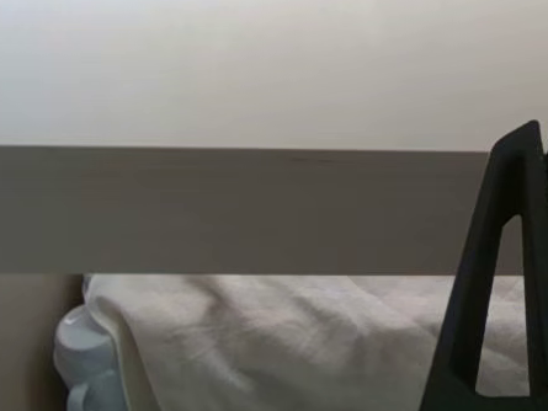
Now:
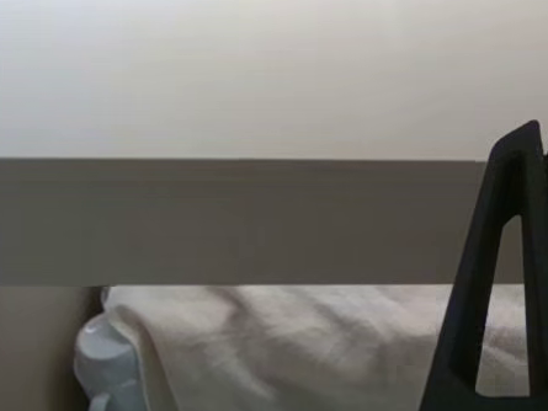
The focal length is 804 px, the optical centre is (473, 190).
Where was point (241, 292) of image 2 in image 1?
[221, 284]
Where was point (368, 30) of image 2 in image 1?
[336, 23]
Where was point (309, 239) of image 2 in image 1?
[272, 229]
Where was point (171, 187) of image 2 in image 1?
[134, 176]
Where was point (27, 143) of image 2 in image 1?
out of view
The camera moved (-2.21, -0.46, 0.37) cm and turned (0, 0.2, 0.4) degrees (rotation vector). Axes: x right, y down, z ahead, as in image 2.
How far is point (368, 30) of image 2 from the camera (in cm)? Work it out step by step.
In image 1: (336, 23)
Lens distortion: small
Corrected for the turn = (336, 23) rotated by (0, -0.2, -0.4) degrees = (332, 24)
Parallax in x = 332 − 368 = -36 px
Pixels from centre = 332 − 473 = -141 px
Depth = (focal length × move right − pixels from centre × move ahead) / parallax = (804 × (-2.21) − (-141) × 0.37) / (-36) = (-1776.84 − (-52.17)) / (-36) = -1724.67 / (-36) = 47.9 cm
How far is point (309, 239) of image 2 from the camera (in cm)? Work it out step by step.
In image 1: (272, 229)
Lens distortion: small
Corrected for the turn = (272, 229) rotated by (0, -0.2, -0.4) degrees = (269, 230)
Parallax in x = 269 − 309 = -40 px
Pixels from centre = 269 − 473 = -204 px
Depth = (focal length × move right − pixels from centre × move ahead) / parallax = (804 × (-2.21) − (-204) × 0.37) / (-40) = (-1776.84 − (-75.48)) / (-40) = -1701.36 / (-40) = 42.5 cm
